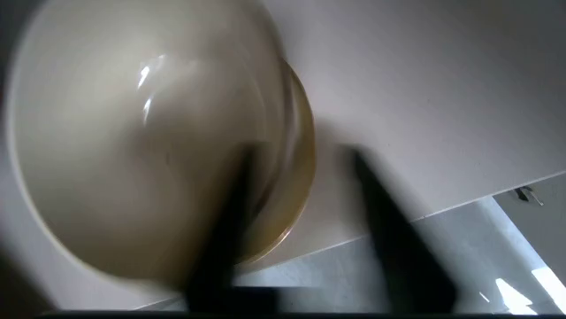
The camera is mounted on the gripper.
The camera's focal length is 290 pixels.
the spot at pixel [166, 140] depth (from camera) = 0.180m
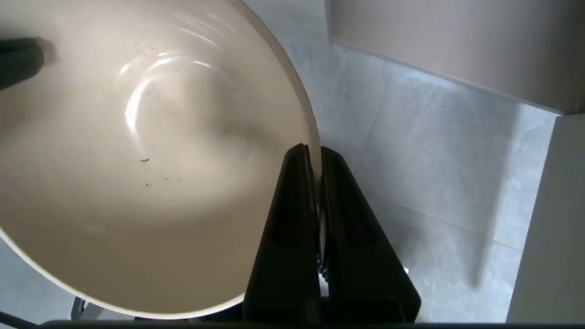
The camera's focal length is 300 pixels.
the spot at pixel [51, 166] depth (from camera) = 0.157m
